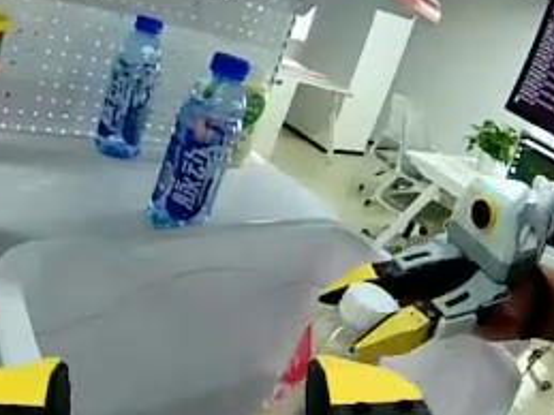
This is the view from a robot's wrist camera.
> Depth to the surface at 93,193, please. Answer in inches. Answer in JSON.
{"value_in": 20.2}
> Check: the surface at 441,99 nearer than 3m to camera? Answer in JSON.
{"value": false}
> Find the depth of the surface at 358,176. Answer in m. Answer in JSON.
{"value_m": 4.324}
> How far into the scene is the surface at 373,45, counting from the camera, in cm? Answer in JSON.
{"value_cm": 433.3}
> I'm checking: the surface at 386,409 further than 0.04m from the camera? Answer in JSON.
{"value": true}
